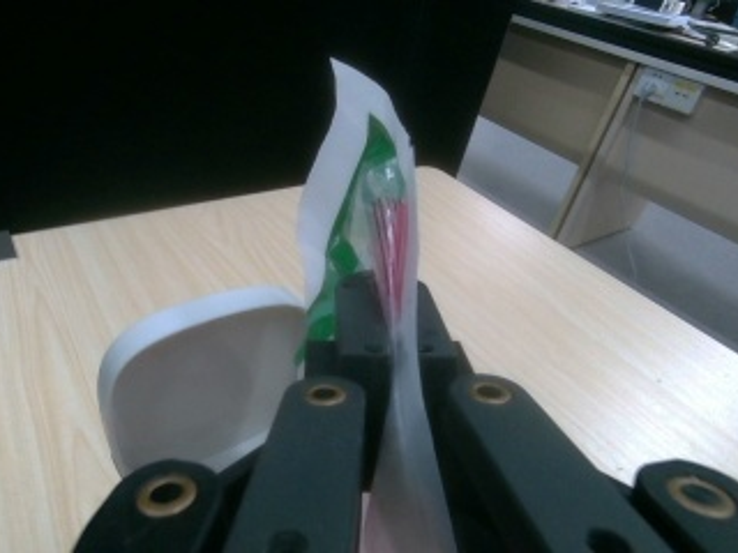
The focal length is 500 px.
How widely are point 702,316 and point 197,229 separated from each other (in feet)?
5.81

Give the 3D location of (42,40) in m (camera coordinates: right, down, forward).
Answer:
(-0.547, -0.397, 0.795)

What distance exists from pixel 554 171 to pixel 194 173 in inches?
55.93

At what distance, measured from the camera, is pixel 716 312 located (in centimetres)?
175.1

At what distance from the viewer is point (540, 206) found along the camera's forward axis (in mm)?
1995

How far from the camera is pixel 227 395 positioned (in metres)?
0.17

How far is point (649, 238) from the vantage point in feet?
6.70

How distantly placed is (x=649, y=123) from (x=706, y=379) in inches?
52.42

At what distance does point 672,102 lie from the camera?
1.47 m

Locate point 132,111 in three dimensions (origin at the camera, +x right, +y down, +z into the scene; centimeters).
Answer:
(-44.2, -30.9, 90.3)

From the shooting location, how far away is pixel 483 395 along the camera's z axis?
72mm

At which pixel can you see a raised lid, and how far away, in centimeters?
(199, 381), 15.6 centimeters

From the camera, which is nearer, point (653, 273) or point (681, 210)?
point (681, 210)

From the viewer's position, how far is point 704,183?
4.938 feet

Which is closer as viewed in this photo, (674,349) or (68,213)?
(674,349)

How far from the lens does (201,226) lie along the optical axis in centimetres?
49.5

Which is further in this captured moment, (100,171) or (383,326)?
(100,171)

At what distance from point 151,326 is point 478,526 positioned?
0.11 metres
